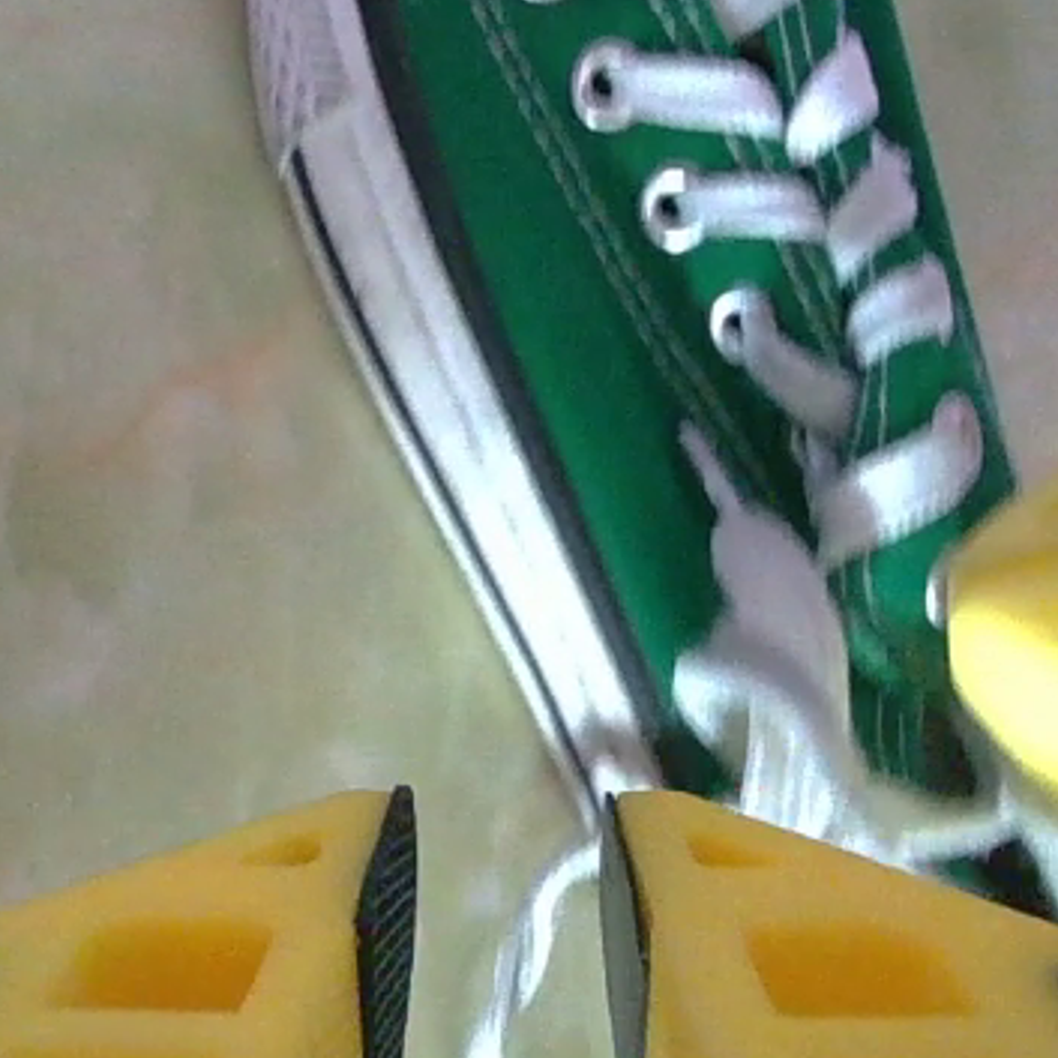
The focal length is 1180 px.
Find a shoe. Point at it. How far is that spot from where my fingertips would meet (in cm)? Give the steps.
Where the fingertips would meet: pixel (508, 775), depth ~ 9.5 cm
Shoe: pixel (591, 121), depth ~ 14.3 cm
Forward = object depth - fingertip depth = 14.3 - 9.5 = 4.8 cm
Right of the fingertips ~ 1.1 cm
Down from the fingertips ~ -6.4 cm
Distance = sqrt(forward**2 + right**2 + down**2) = sqrt(4.8**2 + 1.1**2 + (-6.4)**2) = 8.1 cm
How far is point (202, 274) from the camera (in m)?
0.147
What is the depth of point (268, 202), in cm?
15.3
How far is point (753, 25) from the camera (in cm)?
14.2
